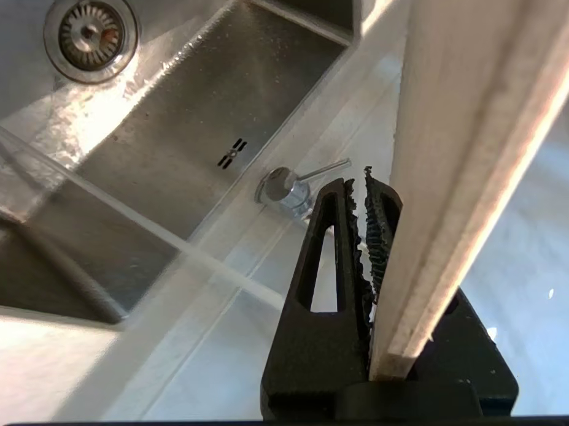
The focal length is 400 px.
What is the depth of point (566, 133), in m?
0.66
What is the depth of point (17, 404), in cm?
36.2
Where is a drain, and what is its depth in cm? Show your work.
Position in the image: (90, 35)
Edges: (43, 34), (137, 34)
Span in the image = 137 - 43 = 94 px
Physical span: about 10.8 cm
Depth = focal length * physical span / span in the image = 400 * 10.8 / 94 = 46.0 cm
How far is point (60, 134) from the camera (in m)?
0.48
